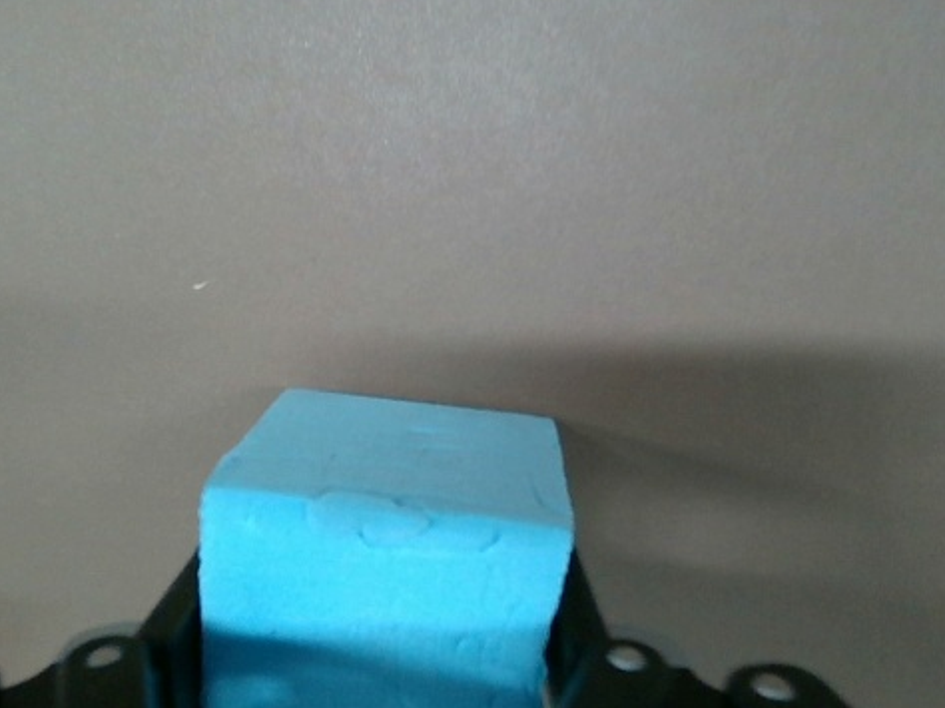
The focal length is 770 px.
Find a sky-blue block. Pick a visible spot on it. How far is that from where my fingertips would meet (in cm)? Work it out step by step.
Where the fingertips would meet: pixel (392, 581), depth ≈ 16.4 cm
Sky-blue block: pixel (387, 537), depth ≈ 12.5 cm
Ahead = object depth - fingertip depth = 12.5 - 16.4 = -3.9 cm
Right of the fingertips ≈ 0.2 cm
Down from the fingertips ≈ -2.1 cm
Distance = √(ahead² + right² + down²) = √((-3.9)² + 0.2² + (-2.1)²) = 4.4 cm
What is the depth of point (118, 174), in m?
0.20
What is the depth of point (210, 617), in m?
0.13
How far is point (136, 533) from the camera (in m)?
0.20
